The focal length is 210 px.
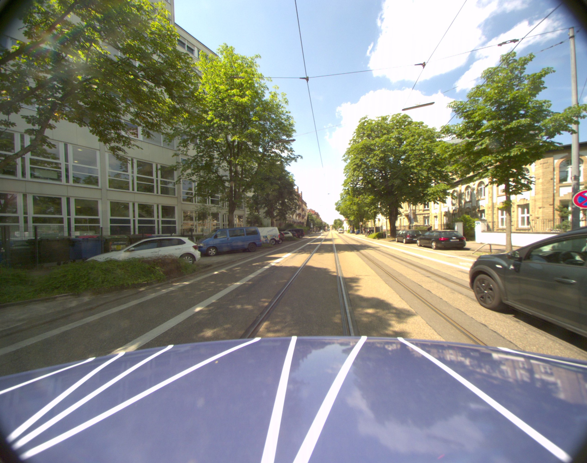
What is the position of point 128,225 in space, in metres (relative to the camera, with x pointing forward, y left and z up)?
(16.98, 13.67, 0.64)

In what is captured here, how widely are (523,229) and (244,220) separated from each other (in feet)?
109

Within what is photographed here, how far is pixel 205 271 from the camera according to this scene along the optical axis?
8.81 meters

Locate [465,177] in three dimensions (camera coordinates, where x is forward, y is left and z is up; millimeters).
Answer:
(11868, -9812, 3223)

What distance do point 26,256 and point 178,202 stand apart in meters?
12.1

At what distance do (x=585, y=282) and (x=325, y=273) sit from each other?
6.01 metres

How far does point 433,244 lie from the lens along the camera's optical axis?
1500cm

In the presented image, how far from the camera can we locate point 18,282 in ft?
17.4

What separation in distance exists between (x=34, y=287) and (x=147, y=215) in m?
16.4

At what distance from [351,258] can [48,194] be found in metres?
19.8

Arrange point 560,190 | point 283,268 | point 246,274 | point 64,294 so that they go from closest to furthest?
1. point 64,294
2. point 246,274
3. point 283,268
4. point 560,190

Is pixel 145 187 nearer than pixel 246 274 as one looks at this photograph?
No

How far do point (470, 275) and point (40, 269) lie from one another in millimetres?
17340

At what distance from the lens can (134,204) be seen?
20.9m

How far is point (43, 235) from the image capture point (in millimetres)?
13451

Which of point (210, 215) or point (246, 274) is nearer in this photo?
point (246, 274)

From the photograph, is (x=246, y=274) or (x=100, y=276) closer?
(x=100, y=276)

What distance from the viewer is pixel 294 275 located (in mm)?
7634

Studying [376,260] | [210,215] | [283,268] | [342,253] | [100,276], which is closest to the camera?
[100,276]

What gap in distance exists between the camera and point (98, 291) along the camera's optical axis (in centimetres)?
550

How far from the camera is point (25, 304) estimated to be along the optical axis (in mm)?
4791

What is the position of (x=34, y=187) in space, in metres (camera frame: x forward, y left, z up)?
(13.06, 16.46, 2.94)

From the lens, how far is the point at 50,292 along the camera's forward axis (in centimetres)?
520
